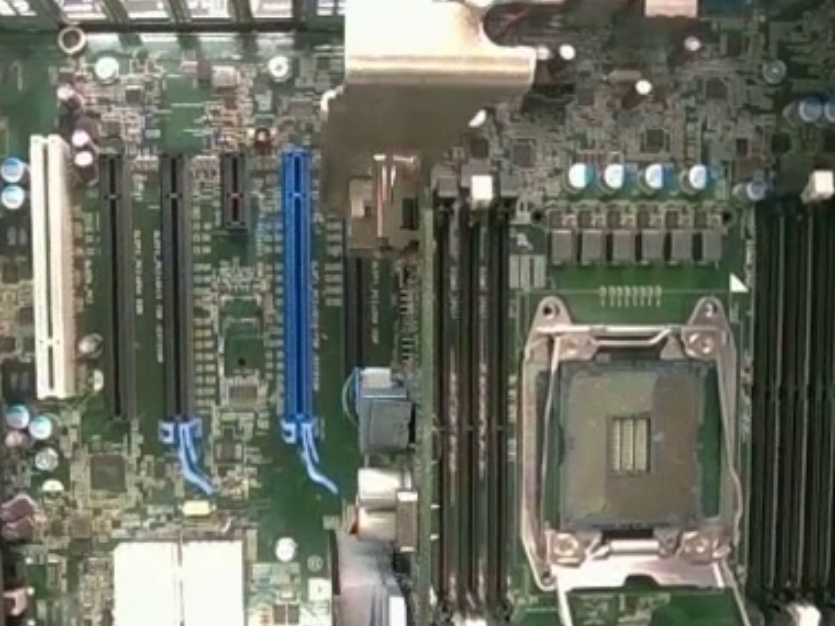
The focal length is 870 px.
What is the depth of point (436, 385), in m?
0.299
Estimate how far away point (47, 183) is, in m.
0.283
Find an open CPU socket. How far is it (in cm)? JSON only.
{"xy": [627, 440], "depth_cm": 30.2}
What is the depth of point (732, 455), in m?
0.303
